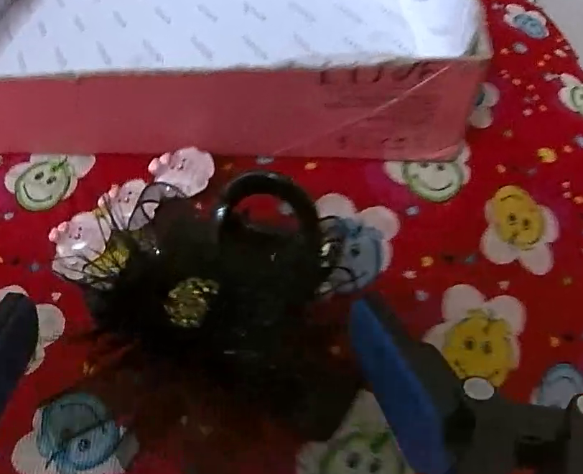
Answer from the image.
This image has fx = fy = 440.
- what's the real distance the spot at pixel [199, 206] to the spot at pixel [141, 419]
a. 11.3 cm b. 5.4 cm c. 7.8 cm
- c. 7.8 cm
- Roughly how far is the spot at pixel [238, 5] from the spot at pixel [85, 355] in the actual scene?
a. 20.0 cm b. 39.7 cm
- a. 20.0 cm
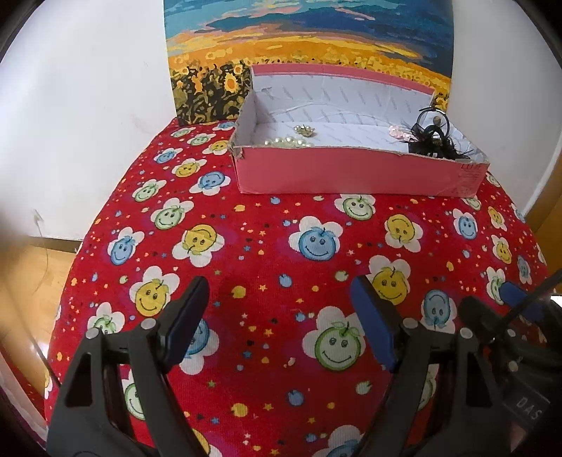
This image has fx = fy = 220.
- what's the real distance the spot at pixel [356, 129] to the spot at pixel [111, 134]
a. 52.1 cm b. 31.2 cm
- a. 52.1 cm
- Roughly how far is the spot at pixel [381, 142] from the spot at pixel [426, 176] in the actual scene?
a. 5.8 cm b. 3.1 cm c. 10.6 cm d. 1.7 cm
- c. 10.6 cm
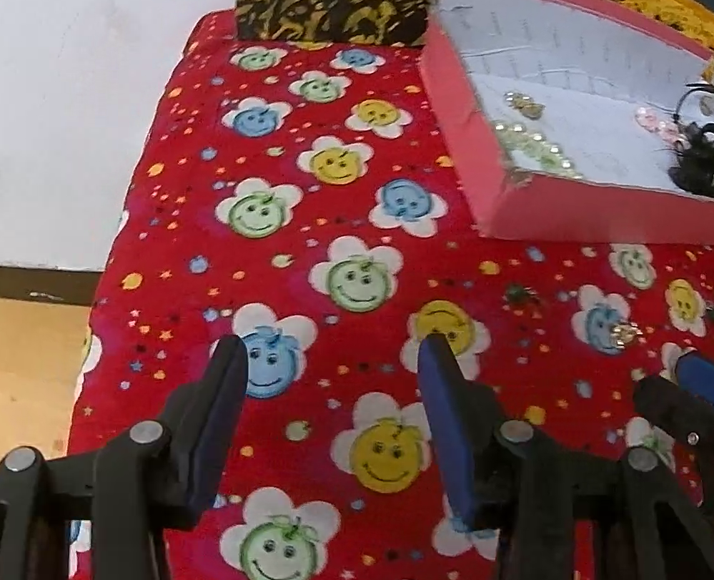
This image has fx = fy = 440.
- what's the real distance the spot at pixel [418, 94] to the spot at pixel [380, 48]
a. 3.5 cm b. 6.9 cm
- b. 6.9 cm
- Roughly how far is the spot at pixel [1, 199] from the spot at pixel [319, 497] in the actual scene?
a. 62.7 cm b. 209.7 cm c. 114.7 cm
- a. 62.7 cm
